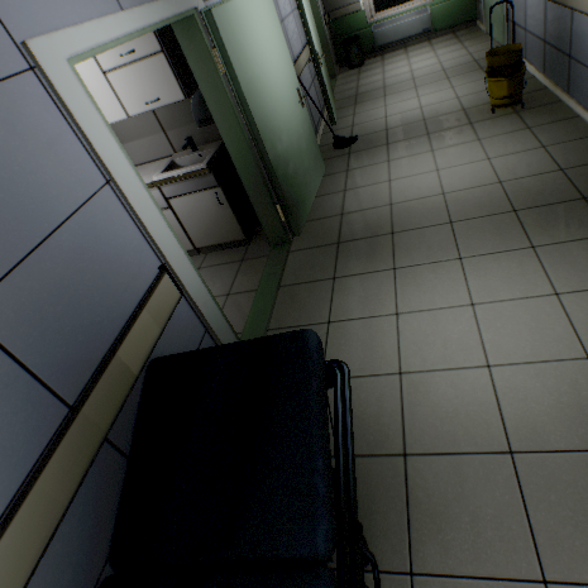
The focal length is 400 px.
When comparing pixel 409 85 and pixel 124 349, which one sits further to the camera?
pixel 409 85

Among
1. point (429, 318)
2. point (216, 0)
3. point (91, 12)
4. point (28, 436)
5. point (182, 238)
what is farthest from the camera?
point (182, 238)

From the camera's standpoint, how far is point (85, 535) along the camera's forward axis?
1.52m

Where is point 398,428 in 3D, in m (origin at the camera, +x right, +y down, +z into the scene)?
(0.58, 0.72, 2.25)

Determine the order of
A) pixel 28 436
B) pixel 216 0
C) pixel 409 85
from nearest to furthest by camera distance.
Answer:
pixel 28 436, pixel 216 0, pixel 409 85

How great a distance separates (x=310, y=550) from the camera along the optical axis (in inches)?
47.7

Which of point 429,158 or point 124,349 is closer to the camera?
point 124,349

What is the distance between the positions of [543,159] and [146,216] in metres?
3.58

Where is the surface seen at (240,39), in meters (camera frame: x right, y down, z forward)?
(-0.43, -2.07, 3.13)

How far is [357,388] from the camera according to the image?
99.4 inches

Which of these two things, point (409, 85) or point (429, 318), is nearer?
point (429, 318)

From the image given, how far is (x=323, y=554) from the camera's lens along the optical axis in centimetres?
121

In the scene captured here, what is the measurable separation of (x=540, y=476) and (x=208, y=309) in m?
1.84

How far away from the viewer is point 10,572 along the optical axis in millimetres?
1225

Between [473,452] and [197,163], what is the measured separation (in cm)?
311

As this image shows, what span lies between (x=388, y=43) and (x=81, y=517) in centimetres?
958

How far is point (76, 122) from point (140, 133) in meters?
2.77

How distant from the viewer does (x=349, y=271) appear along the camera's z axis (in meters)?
3.37

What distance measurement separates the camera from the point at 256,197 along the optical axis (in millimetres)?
3665

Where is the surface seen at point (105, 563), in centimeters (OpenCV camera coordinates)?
(-68, 97, 159)

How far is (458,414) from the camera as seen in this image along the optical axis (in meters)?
2.19

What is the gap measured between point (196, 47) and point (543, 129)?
3.51 meters

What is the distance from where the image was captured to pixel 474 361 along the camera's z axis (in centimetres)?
238
